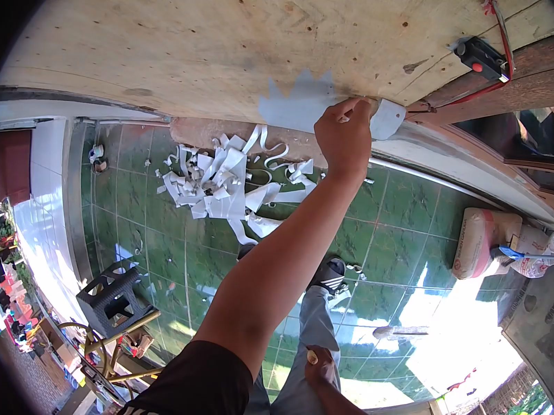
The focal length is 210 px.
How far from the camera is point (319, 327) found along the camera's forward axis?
0.707 m

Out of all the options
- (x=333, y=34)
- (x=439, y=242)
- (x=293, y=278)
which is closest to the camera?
(x=333, y=34)

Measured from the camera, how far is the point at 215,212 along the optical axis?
969 millimetres

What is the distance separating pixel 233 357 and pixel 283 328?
1.092m

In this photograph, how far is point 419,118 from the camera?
322mm

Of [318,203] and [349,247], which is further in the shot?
[349,247]

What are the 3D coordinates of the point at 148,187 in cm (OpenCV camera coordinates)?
(-73.8, -11.5, 105.6)

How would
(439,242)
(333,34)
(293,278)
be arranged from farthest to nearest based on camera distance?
(439,242) > (293,278) > (333,34)

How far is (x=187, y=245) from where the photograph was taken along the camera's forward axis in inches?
42.28

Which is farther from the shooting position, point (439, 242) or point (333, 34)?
point (439, 242)

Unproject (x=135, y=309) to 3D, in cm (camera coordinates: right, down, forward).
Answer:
(-97.2, 67.4, 108.5)

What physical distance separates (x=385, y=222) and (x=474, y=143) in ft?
2.123

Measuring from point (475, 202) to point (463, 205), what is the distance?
89mm

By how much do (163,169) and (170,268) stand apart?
0.571 metres

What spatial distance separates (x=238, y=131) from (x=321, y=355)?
885 millimetres

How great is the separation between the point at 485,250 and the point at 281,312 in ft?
3.802

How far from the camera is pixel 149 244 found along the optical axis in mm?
1132

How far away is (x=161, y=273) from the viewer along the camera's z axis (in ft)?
3.790

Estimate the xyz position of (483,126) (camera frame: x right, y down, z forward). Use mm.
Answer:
(1072, -445, 661)

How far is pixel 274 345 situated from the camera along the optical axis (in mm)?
1150

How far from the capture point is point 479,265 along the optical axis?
2.319 feet

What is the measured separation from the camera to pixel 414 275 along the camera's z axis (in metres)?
0.927
